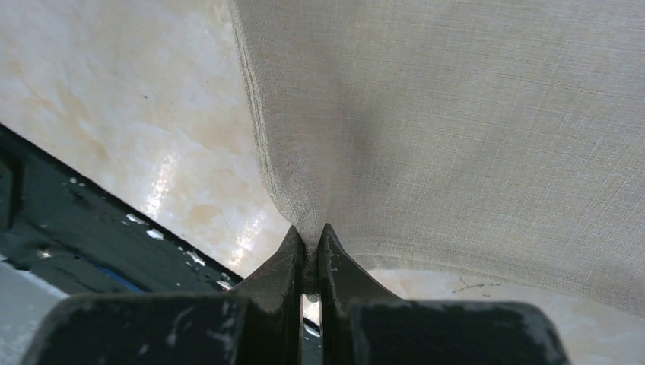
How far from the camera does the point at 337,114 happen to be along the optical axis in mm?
152

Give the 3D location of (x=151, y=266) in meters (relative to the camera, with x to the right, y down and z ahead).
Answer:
(-0.123, 0.059, 0.234)

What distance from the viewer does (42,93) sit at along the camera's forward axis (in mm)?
193

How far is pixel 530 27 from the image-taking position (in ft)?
0.410

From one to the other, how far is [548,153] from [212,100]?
0.162 meters

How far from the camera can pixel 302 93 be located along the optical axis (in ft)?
0.456

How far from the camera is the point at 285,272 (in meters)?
0.089

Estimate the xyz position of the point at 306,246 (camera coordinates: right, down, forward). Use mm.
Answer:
(-6, 22, 116)

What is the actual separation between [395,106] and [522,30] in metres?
0.056

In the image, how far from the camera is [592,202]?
147mm

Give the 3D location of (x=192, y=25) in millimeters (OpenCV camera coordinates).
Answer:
(-63, -76, 156)

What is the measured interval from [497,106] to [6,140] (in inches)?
11.52

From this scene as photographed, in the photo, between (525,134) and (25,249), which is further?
(25,249)

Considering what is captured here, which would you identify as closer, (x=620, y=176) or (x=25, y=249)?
(x=620, y=176)

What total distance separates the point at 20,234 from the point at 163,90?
7.12 inches

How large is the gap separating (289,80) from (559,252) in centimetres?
15.3

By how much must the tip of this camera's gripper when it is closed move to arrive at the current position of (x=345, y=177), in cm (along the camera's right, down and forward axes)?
(1.5, -2.4, 1.6)

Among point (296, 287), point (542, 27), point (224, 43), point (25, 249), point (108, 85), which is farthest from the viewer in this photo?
point (25, 249)

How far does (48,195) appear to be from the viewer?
226 mm

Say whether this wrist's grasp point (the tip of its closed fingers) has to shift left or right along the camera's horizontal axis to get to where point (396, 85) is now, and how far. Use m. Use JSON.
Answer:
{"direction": "right", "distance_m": 0.037}

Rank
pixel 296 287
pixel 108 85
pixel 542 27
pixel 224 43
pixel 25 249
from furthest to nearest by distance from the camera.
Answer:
pixel 25 249 > pixel 108 85 > pixel 224 43 > pixel 542 27 > pixel 296 287

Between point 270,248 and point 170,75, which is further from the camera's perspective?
point 270,248

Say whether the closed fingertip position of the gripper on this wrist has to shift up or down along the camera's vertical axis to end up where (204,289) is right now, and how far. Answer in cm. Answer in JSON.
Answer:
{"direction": "down", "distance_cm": 5.4}

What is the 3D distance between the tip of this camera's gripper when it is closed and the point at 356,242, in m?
0.042

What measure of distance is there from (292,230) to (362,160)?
0.055m

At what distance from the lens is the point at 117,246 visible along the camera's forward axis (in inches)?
9.18

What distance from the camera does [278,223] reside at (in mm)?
195
